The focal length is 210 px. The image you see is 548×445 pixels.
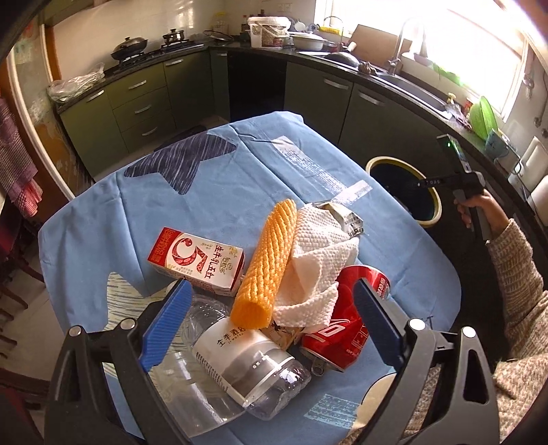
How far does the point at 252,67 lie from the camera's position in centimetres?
103.4

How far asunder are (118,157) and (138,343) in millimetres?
1869

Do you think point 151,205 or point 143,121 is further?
point 143,121

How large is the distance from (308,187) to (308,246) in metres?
0.16

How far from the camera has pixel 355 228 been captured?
0.862ft

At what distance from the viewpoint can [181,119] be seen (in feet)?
5.06

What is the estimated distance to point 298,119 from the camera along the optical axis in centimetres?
50.8

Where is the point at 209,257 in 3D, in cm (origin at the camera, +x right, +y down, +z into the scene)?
(-7.2, 3.8, 23.1)

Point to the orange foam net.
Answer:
[265,267]

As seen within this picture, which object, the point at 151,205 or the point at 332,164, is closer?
the point at 151,205

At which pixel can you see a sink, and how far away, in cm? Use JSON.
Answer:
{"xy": [408, 82], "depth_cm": 74.7}

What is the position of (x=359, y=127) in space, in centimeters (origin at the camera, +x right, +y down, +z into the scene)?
(37.9, -42.0, 79.2)

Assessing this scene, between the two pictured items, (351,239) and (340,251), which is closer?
(340,251)

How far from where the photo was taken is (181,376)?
17.7 cm

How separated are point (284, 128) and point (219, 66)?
1.37 m

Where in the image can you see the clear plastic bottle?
[236, 370]

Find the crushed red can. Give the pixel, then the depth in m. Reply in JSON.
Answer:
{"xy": [346, 325], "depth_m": 0.165}

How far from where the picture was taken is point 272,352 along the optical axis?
148 mm

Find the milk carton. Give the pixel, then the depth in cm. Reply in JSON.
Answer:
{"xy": [197, 262], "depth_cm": 22.6}

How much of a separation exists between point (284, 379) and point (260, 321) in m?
0.05

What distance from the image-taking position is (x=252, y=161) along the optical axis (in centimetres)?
37.6

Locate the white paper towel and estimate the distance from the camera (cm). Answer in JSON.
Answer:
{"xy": [319, 260], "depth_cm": 19.0}

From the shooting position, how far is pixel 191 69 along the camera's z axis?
1.25m
